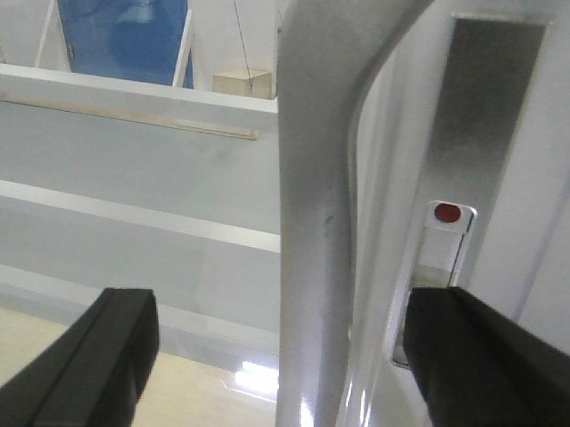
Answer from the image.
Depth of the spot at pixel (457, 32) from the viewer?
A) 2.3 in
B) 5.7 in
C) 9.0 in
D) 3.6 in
B)
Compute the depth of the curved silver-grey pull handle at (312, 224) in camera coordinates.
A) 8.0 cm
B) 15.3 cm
B)
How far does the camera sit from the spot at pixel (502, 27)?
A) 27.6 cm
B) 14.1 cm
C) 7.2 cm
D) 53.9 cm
B)
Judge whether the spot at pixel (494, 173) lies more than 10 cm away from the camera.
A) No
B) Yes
B)
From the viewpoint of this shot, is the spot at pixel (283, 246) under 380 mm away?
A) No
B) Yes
B)
